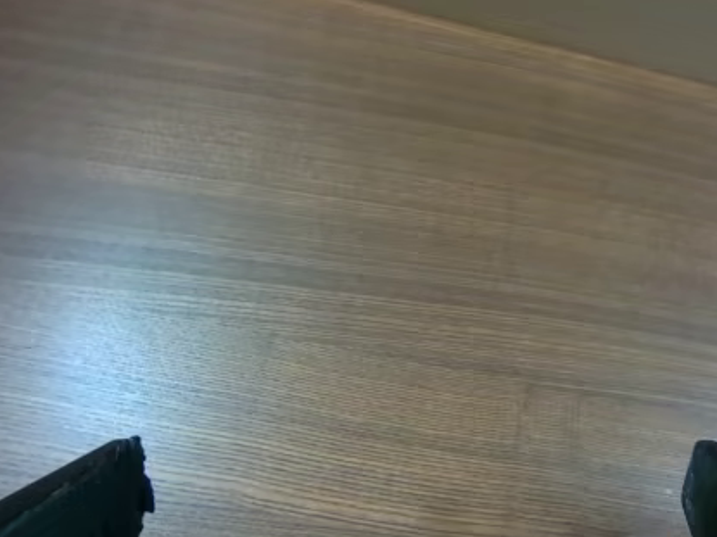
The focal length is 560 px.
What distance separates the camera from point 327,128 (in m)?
0.41

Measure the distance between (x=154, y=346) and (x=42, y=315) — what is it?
0.07m

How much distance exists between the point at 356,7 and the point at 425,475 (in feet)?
1.18

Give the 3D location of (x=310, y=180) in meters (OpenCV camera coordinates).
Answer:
(-0.033, -0.062, 0.399)

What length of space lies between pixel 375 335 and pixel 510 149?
17.7 cm

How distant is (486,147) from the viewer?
41.5cm

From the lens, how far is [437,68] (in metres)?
0.44

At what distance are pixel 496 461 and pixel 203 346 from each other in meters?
0.19

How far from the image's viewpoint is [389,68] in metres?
0.44

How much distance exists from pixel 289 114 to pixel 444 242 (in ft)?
0.48

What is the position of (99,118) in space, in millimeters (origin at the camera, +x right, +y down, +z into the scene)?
(-179, -104, 410)

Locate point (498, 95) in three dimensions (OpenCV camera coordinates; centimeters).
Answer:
(11.1, -13.6, 43.2)

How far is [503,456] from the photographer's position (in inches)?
13.33

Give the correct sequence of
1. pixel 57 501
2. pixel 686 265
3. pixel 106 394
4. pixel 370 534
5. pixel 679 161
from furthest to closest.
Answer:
pixel 679 161 → pixel 686 265 → pixel 106 394 → pixel 370 534 → pixel 57 501

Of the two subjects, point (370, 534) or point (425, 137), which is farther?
point (425, 137)

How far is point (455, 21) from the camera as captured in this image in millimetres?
453

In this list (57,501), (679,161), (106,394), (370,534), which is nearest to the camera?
(57,501)

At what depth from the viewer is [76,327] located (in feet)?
1.17

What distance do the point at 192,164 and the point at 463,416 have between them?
249 mm

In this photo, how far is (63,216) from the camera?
38.3 centimetres

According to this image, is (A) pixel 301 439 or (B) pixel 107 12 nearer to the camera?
(A) pixel 301 439

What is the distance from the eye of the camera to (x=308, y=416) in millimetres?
344

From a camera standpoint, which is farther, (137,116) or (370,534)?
(137,116)
